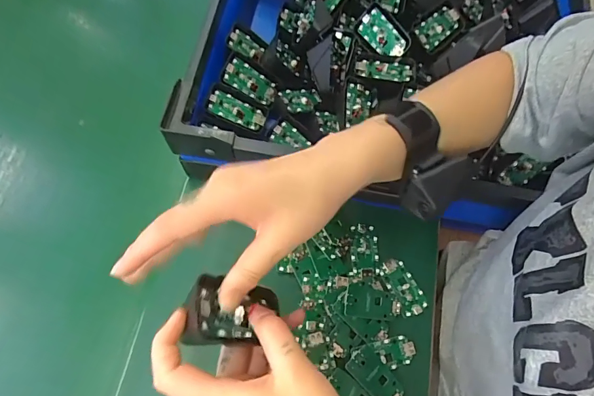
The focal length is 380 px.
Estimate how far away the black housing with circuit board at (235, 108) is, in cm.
43.3
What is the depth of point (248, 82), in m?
0.44
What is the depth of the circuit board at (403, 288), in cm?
41.1
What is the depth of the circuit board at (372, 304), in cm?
39.0
